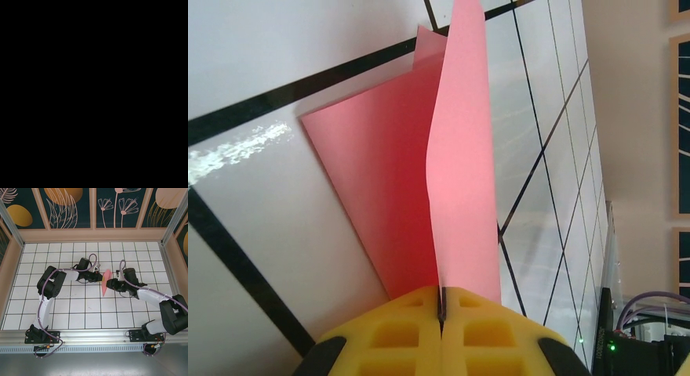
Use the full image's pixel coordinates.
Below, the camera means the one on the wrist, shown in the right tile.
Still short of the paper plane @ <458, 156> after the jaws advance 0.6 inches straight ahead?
Yep.
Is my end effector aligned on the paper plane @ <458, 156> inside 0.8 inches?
Nope.
